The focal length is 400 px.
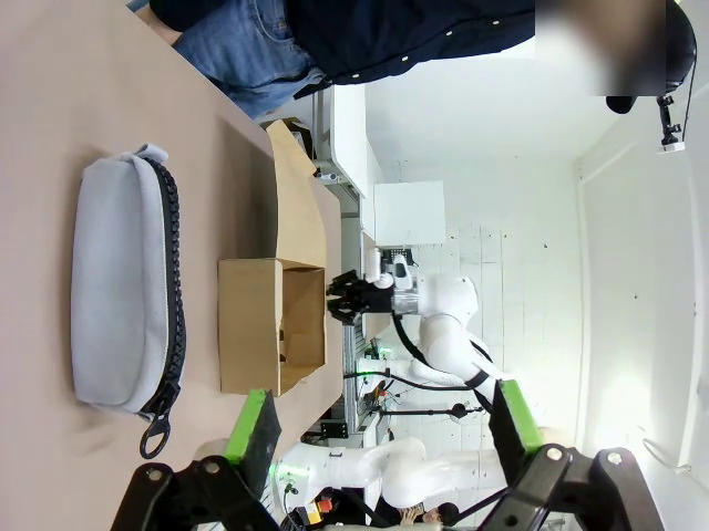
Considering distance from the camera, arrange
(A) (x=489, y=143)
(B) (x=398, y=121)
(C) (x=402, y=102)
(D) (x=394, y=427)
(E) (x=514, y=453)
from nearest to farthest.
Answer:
1. (E) (x=514, y=453)
2. (C) (x=402, y=102)
3. (B) (x=398, y=121)
4. (A) (x=489, y=143)
5. (D) (x=394, y=427)

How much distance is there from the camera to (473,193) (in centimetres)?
333.2

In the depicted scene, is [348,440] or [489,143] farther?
[489,143]

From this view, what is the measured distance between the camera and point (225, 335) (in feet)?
1.69

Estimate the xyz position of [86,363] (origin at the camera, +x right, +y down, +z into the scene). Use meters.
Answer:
(-0.211, 0.072, 0.261)

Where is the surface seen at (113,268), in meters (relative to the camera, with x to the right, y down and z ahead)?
(-0.187, -0.003, 0.273)

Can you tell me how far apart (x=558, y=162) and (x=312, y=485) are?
11.027ft

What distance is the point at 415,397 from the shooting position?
305.0 cm

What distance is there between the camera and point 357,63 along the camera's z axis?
0.64 meters

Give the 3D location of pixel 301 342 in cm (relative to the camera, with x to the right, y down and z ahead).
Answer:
(-9.8, 13.2, 73.4)

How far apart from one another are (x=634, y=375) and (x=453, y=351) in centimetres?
234.4

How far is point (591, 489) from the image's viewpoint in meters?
0.08

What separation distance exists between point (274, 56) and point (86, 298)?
21.73 inches

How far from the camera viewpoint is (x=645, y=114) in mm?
1946

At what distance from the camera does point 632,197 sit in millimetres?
2270

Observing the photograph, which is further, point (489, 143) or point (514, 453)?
point (489, 143)

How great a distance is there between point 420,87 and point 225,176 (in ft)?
6.75

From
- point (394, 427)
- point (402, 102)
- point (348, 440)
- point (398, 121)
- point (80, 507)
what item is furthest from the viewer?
point (394, 427)

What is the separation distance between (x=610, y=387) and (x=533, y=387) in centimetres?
76.6

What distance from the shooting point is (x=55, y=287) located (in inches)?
10.16

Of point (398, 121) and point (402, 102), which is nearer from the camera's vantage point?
point (402, 102)

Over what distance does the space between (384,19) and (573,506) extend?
0.66 meters

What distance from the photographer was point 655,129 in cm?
186.0
